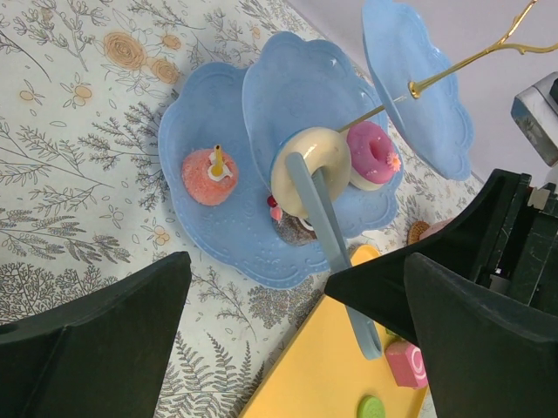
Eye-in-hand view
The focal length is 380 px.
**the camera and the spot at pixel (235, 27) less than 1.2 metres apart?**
Yes

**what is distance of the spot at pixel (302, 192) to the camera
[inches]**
10 inches

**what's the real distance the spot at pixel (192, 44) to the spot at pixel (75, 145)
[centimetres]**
18 centimetres

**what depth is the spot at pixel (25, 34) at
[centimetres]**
32 centimetres

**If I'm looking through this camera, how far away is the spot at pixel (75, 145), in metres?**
0.32 metres

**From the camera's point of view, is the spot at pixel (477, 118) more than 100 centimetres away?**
No

